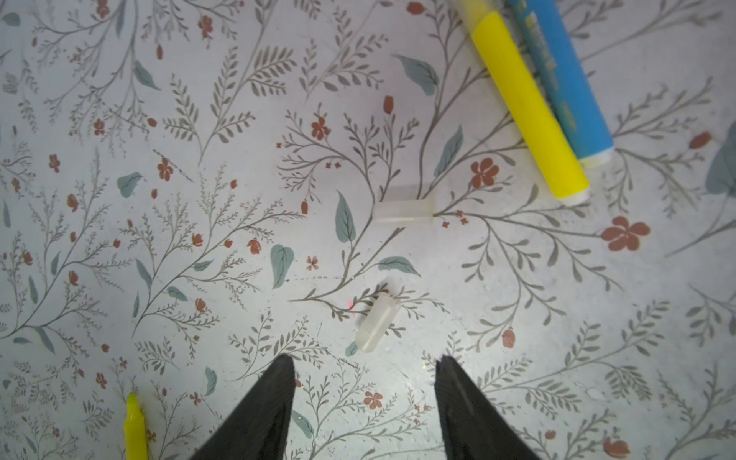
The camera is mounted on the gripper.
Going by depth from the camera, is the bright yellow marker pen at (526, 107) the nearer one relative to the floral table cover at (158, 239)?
yes
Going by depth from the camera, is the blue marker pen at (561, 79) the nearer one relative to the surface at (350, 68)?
yes
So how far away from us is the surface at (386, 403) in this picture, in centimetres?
18.7 cm
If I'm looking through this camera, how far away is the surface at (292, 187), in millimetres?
186 mm
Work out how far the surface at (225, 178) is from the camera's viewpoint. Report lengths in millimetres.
200 mm
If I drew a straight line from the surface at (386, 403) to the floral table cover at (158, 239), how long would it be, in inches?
9.1 in
